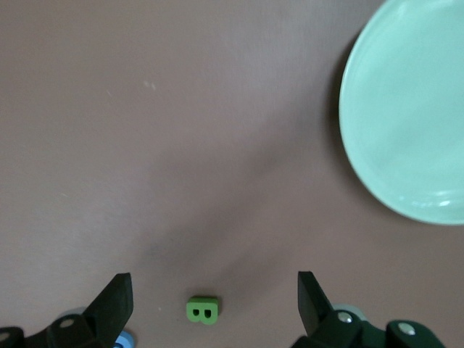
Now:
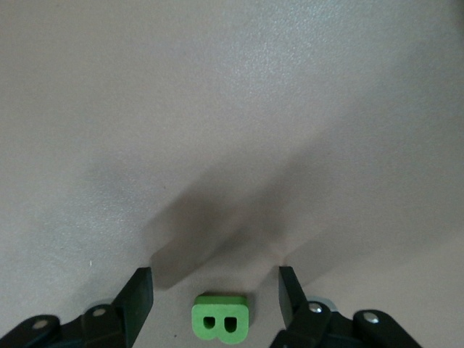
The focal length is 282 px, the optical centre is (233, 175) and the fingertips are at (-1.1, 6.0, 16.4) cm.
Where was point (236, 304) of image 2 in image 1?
[210, 302]
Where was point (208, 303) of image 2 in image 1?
[195, 301]
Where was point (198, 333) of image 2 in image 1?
[189, 318]
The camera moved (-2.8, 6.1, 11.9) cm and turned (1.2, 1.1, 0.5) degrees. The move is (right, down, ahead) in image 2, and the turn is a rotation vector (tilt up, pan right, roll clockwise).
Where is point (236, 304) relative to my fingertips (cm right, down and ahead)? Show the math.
Match in image 1: (210, 302)
Lens distortion: small
Without the rotation = (210, 302) rotated by (-1.2, -1.1, -0.5) degrees = (205, 310)
Parallax in x = 205 - 236 = -31 px
Pixels from centre = 205 - 233 = -28 px
Depth = (focal length * move right - pixels from centre * move ahead) / parallax = (282 * (-2.8) - (-28) * 11.9) / (-31) = (-789.6 - (-333.2)) / (-31) = -456.4 / (-31) = 14.7 cm
Right of the camera = (x - centre x) * depth / focal length = (236 - 233) * 14.7 / 282 = 0.2 cm
Down from the camera = (y - centre y) * depth / focal length = (304 - 175) * 14.7 / 282 = 6.7 cm
Offset = (right, down, depth) - fingertips = (0.2, 6.7, 14.7) - (-1.1, 6.0, 16.4) = (1.3, 0.7, -1.7) cm
Between the fingers? yes
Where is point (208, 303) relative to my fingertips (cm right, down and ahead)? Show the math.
Match in image 1: (195, 301)
Lens distortion: small
Without the rotation = (195, 301) rotated by (-1.2, -1.1, -0.5) degrees = (190, 309)
Parallax in x = 190 - 208 = -18 px
Pixels from centre = 190 - 233 = -43 px
Depth = (focal length * move right - pixels from centre * move ahead) / parallax = (282 * (-2.8) - (-43) * 11.9) / (-18) = (-789.6 - (-511.7)) / (-18) = -277.9 / (-18) = 15.4 cm
Right of the camera = (x - centre x) * depth / focal length = (208 - 233) * 15.4 / 282 = -1.4 cm
Down from the camera = (y - centre y) * depth / focal length = (303 - 175) * 15.4 / 282 = 7.0 cm
Offset = (right, down, depth) - fingertips = (-1.4, 7.0, 15.4) - (-1.1, 6.0, 16.4) = (-0.3, 1.0, -1.0) cm
Between the fingers? yes
